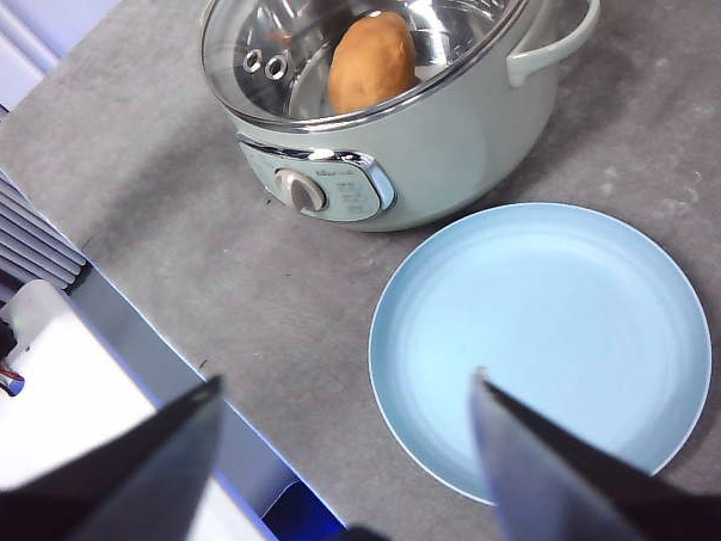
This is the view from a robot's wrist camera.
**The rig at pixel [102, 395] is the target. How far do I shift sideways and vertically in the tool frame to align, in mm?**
Left: 210 mm; down: 183 mm.

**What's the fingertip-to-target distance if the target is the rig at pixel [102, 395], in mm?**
396 mm.

